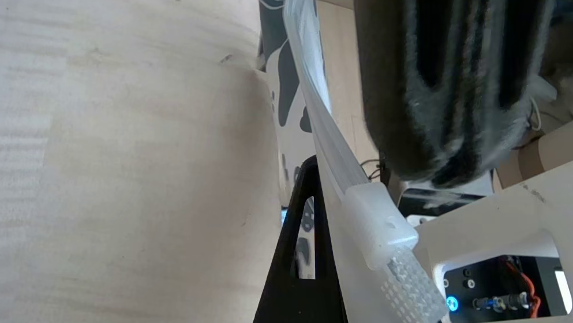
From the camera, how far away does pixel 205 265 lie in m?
0.191

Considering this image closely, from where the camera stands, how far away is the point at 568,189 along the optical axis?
0.831ft

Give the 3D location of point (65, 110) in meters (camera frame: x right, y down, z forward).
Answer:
(-0.117, -0.027, 0.202)

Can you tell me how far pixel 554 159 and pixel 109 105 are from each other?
1.645 metres

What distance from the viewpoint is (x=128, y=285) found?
17.5 cm

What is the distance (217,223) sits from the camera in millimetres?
203

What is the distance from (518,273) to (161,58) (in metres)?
0.446

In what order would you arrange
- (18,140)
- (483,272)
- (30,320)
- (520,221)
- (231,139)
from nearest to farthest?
1. (30,320)
2. (18,140)
3. (231,139)
4. (520,221)
5. (483,272)

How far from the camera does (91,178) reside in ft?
0.627

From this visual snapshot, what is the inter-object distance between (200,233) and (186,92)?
0.089m

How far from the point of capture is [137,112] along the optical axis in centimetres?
21.5

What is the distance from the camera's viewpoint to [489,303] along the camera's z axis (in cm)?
42.5

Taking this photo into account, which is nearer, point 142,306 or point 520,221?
point 142,306

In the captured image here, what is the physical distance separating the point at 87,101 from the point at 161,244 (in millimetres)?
89

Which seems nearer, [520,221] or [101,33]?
[101,33]

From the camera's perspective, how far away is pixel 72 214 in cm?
18.1

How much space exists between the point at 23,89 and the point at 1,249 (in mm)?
84

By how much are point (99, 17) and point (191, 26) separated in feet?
0.180

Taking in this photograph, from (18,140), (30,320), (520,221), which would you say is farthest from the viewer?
(520,221)

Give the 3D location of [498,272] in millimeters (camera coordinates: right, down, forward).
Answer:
(263, 138, 449)

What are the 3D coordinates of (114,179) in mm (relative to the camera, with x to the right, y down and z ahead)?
(-89, 10, 194)

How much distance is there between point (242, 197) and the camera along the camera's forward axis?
21.4 cm
